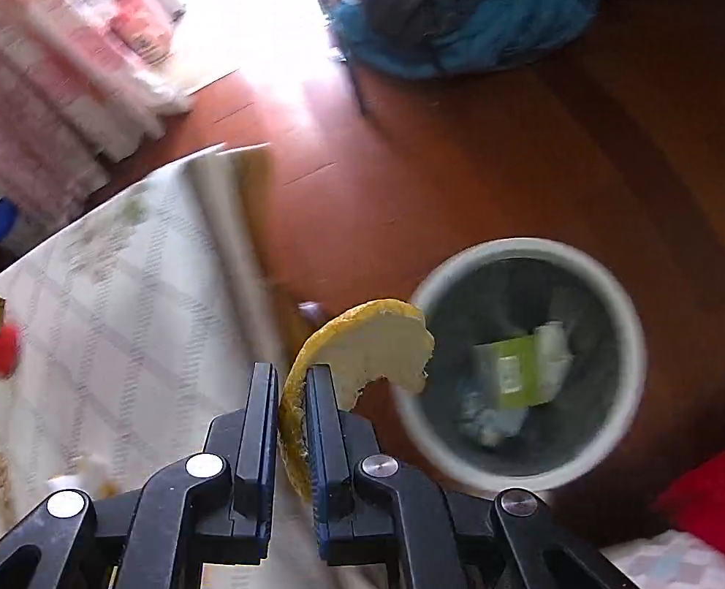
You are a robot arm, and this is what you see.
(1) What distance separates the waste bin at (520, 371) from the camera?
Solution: 52.8 cm.
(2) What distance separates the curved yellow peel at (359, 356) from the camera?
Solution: 14.5 cm.
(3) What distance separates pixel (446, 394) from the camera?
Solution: 55.4 cm.
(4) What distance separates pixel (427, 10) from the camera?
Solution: 68.3 cm.
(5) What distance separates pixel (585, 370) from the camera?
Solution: 47.7 cm.
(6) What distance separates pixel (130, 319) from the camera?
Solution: 33.0 cm.
